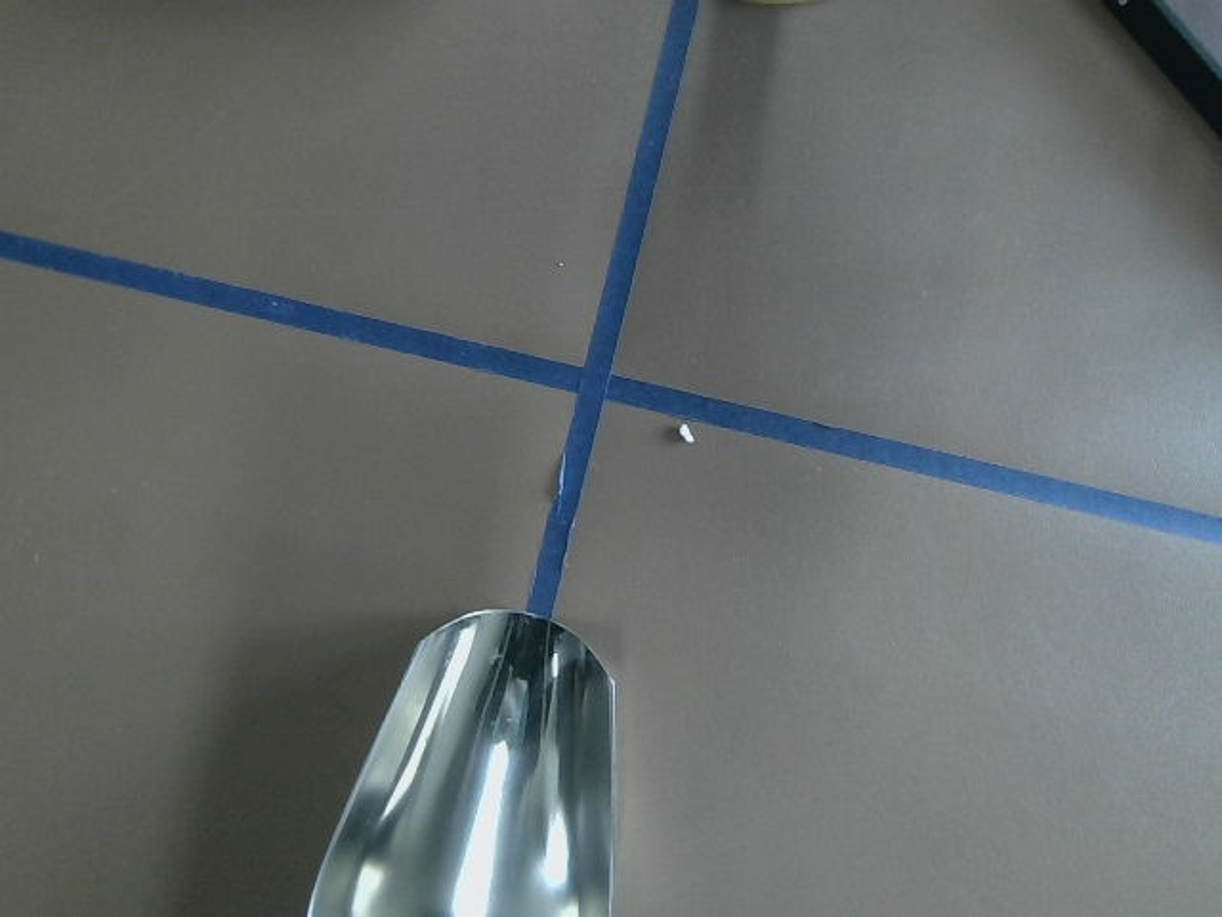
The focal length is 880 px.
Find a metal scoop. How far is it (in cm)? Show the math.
Position in the image: (482, 807)
Endpoints: (365, 764), (611, 764)
Apparent size = 611 - 365 = 246 px
Real size ≈ 8.6 cm
Distance from the camera = focal length · real size / apparent size = 880 · 8.6 / 246 = 30.8 cm
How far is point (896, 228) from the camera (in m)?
0.338
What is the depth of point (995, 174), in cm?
34.0
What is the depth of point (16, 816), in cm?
32.0
